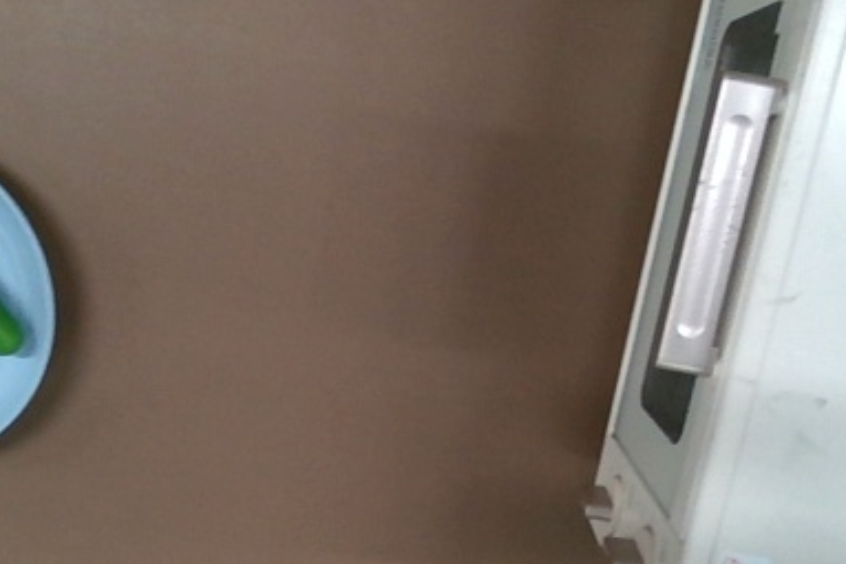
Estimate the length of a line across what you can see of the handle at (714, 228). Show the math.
Actual span ≈ 13.4 cm
Edges: (677, 371), (755, 76)
Span in pixels = √((755 − 677)² + (371 − 76)²) = 305 px
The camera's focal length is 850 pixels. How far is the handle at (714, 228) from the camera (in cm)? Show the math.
Distance from the camera = focal length × actual span / span in pixels = 850 × 13.4 / 305 = 37.3 cm
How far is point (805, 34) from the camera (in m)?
0.349
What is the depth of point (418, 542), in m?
0.614
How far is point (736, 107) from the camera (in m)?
0.365
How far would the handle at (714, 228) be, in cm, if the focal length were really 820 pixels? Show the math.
Distance from the camera = focal length × actual span / span in pixels = 820 × 13.4 / 305 = 36.0 cm
